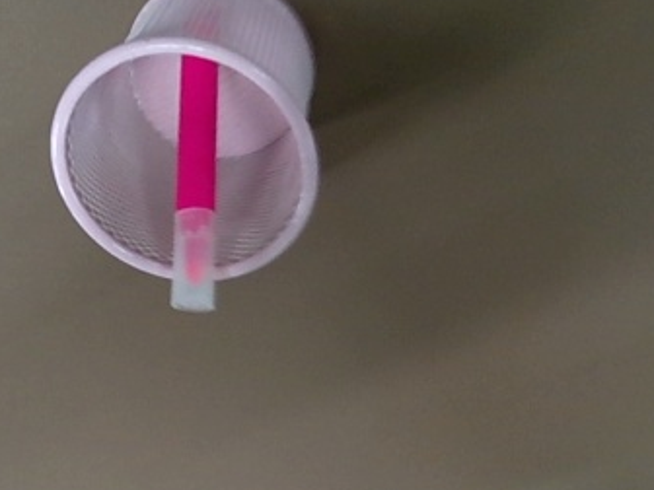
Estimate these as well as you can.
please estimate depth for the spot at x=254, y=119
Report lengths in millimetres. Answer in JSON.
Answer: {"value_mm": 318}
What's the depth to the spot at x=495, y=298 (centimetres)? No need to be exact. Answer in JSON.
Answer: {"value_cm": 39}
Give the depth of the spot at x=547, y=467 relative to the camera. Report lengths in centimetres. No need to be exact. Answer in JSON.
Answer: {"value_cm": 46}
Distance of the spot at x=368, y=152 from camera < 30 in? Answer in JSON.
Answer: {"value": true}
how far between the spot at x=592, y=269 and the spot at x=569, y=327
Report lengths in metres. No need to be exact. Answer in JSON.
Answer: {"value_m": 0.04}
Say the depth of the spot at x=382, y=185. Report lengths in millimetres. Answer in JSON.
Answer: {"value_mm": 353}
